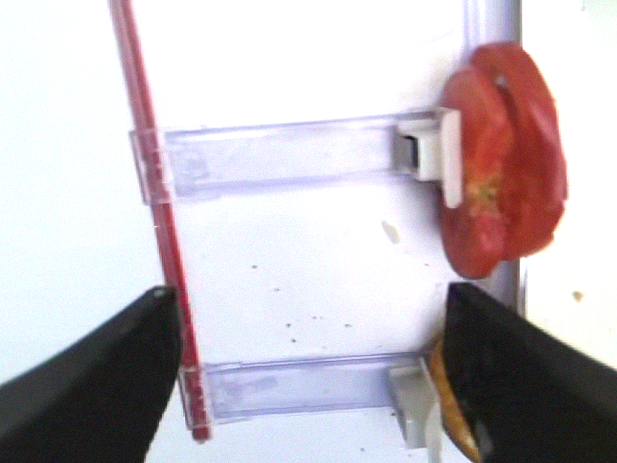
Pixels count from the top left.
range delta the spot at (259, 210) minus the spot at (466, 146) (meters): 0.06
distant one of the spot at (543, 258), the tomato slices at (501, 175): spot at (543, 258)
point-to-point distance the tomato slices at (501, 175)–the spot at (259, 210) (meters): 0.12
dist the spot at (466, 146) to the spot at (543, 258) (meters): 0.10
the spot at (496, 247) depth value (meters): 0.20
